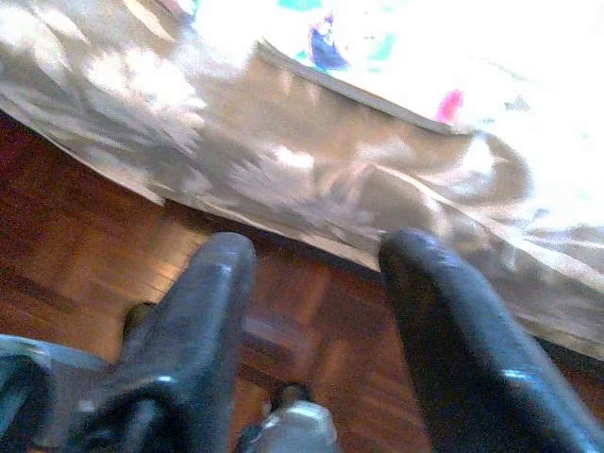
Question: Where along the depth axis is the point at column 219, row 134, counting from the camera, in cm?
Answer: 31.3 centimeters.

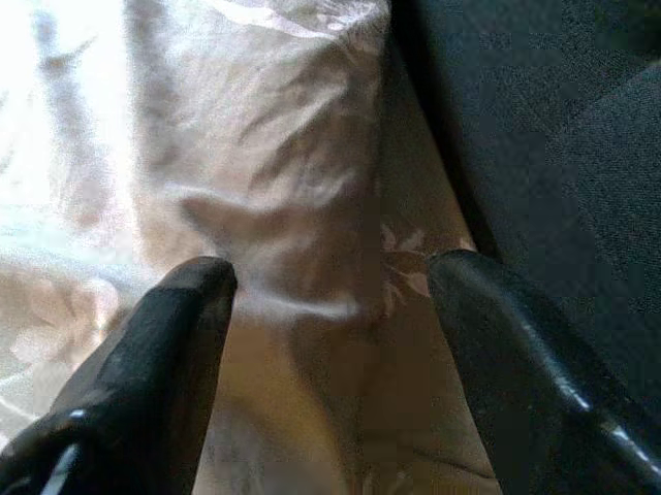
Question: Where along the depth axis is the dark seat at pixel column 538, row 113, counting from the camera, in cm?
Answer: 23.6 centimeters.

